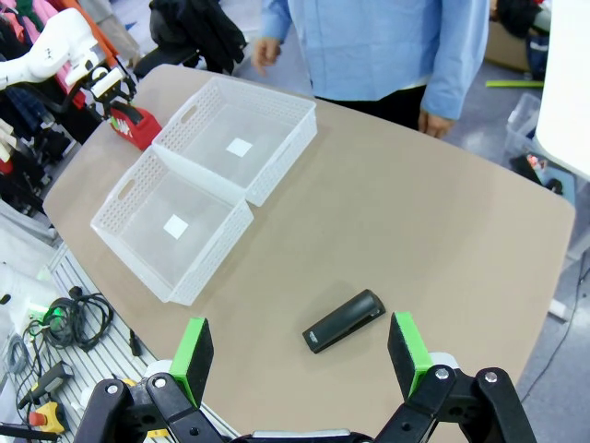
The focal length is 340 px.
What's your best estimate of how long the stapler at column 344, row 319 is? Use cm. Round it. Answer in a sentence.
It measures roughly 11 centimeters.

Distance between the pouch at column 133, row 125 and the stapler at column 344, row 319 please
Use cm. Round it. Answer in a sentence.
My estimate is 64 centimeters.

